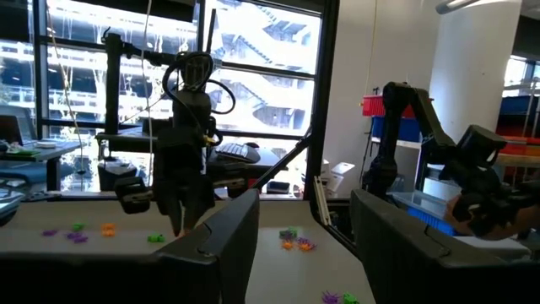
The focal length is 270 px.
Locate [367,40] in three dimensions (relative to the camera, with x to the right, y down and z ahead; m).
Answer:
(1.022, -1.239, 2.931)

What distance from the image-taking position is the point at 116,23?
291.3cm

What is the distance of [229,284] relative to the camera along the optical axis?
6.9 cm

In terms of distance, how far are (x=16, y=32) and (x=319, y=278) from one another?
12.479 ft

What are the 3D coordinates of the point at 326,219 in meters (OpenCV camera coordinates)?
(0.147, 0.178, 0.751)

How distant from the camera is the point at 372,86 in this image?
3013 millimetres

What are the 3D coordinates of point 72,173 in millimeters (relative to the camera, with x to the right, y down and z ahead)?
(-2174, 199, 2937)

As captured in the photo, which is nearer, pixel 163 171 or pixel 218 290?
pixel 218 290

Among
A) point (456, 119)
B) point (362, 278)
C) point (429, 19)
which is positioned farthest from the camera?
point (429, 19)

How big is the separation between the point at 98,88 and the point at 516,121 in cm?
431.4

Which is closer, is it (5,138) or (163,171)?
(163,171)

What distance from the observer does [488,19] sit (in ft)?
8.25

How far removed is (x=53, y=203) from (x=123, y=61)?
31.06 inches

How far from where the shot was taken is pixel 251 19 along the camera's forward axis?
315.2cm

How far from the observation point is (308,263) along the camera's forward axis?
541 millimetres

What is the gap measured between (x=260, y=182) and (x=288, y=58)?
280.1 cm

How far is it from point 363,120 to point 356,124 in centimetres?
9.0

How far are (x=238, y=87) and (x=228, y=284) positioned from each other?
3.32 meters

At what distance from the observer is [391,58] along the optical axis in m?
3.00

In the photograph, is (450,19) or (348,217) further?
(450,19)

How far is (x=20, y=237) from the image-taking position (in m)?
0.53

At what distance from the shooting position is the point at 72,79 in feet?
9.46

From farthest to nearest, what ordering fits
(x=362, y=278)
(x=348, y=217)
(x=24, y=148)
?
(x=24, y=148)
(x=348, y=217)
(x=362, y=278)
